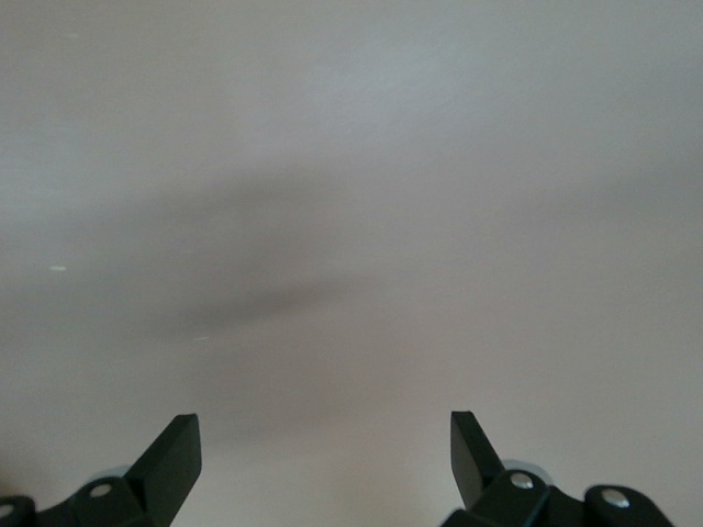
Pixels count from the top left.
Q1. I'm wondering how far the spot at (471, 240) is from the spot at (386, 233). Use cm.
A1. I'd say 9.3 cm.

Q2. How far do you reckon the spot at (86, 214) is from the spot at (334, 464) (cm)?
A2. Somewhere around 40.1 cm.

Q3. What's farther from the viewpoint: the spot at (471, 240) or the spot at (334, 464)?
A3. The spot at (334, 464).

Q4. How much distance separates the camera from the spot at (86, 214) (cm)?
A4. The depth is 42.0 cm.

